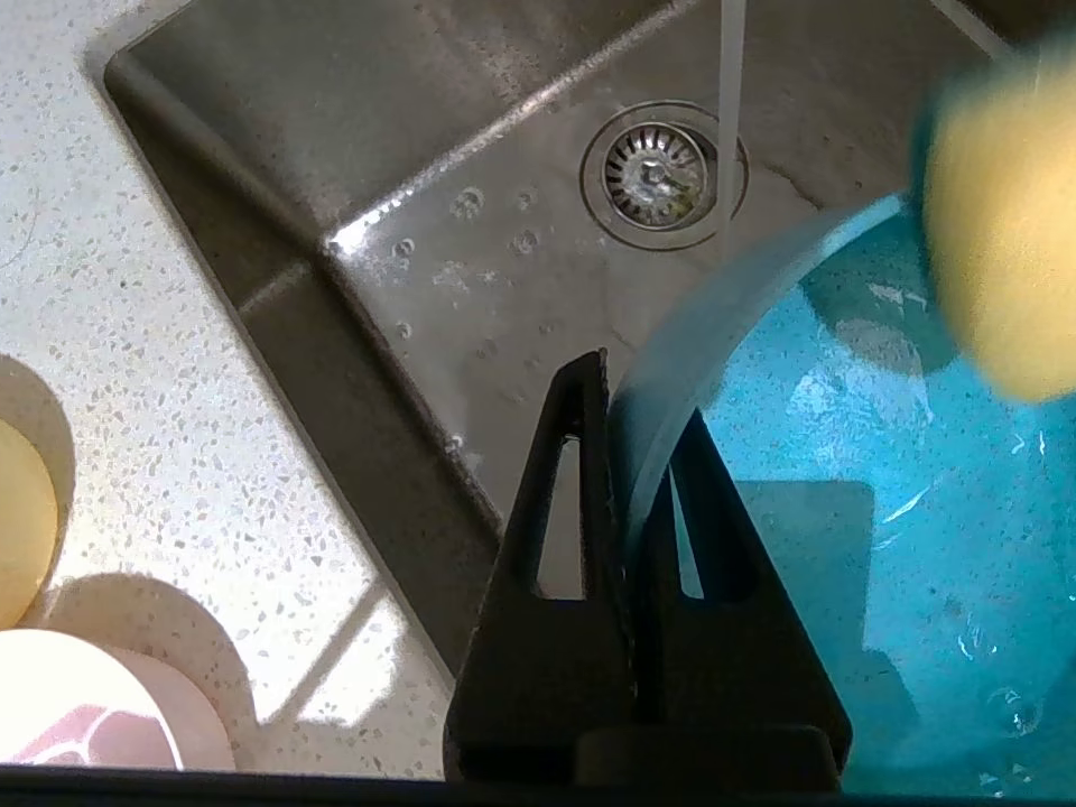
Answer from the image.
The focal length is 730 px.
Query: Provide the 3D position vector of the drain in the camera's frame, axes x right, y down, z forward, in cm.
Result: 7.3, -17.5, 48.5
